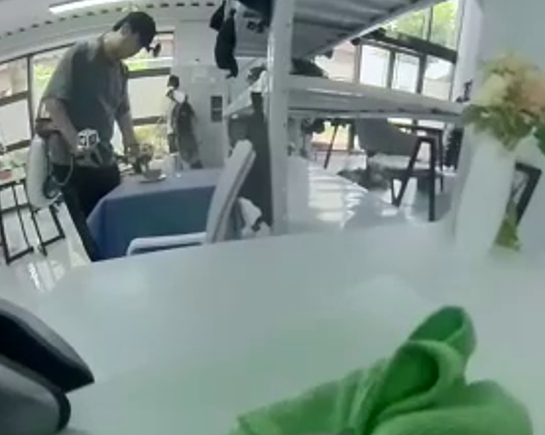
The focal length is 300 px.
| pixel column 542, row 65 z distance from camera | 39.8 centimeters |
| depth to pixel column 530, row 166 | 43.0 centimeters |
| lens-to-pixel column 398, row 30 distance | 448.2 centimeters |
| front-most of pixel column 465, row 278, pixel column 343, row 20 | pixel column 465, row 278 |
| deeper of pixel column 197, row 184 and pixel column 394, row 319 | pixel column 197, row 184 |
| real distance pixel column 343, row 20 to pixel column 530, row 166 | 119.9 centimeters |
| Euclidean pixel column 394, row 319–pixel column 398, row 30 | 565.9 centimeters |
